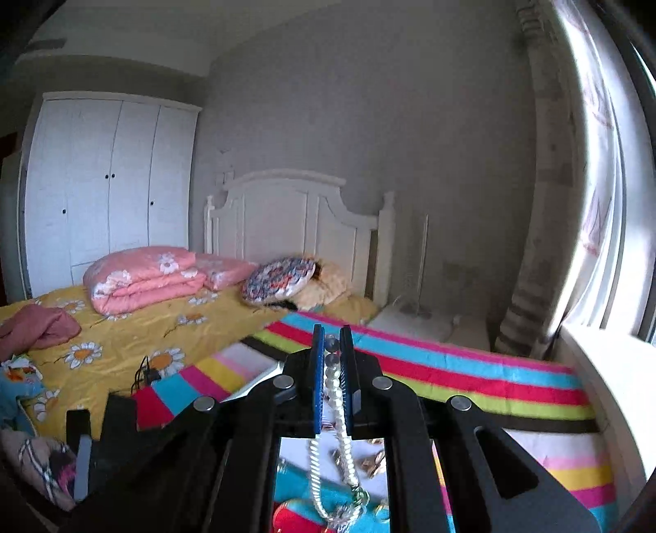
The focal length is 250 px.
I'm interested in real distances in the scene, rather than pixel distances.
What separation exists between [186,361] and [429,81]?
1.622m

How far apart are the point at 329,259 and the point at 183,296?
841mm

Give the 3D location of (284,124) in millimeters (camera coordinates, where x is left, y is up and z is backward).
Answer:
(297, 966, -1446)

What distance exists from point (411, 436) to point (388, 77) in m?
1.533

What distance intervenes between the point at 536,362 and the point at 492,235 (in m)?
0.709

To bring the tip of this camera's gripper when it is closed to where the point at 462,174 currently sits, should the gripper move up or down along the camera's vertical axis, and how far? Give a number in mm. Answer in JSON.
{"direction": "up", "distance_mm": 489}

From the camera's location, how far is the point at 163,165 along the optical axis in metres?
1.792

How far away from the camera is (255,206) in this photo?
1.615m

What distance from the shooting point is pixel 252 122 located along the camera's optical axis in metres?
1.583

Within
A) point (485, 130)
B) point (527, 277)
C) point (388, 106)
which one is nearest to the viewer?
point (527, 277)

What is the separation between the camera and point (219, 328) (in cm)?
91.1

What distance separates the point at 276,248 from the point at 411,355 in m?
1.223

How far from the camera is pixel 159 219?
74.36 inches

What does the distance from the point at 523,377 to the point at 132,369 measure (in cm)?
102.8

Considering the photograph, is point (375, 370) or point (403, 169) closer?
point (375, 370)

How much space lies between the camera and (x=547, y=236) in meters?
0.636

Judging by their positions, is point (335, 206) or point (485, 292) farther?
point (335, 206)

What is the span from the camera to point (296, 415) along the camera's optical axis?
0.223 feet

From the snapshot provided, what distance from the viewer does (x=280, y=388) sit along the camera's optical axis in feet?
0.246

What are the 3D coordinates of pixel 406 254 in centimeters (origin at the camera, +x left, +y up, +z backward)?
(-37.2, 8.3, -120.4)

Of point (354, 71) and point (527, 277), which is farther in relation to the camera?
point (354, 71)

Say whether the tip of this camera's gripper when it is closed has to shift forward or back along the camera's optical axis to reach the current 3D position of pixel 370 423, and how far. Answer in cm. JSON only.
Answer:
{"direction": "back", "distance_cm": 6.3}

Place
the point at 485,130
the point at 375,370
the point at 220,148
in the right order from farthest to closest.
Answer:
1. the point at 220,148
2. the point at 485,130
3. the point at 375,370

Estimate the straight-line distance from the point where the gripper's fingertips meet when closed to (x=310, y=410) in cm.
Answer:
6.0

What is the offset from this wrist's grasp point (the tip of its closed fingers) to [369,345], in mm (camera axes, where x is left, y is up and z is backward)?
(-90, -136, -441)

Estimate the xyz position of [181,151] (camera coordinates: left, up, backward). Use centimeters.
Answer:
(139.9, 113.2, -190.3)

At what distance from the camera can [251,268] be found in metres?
1.560
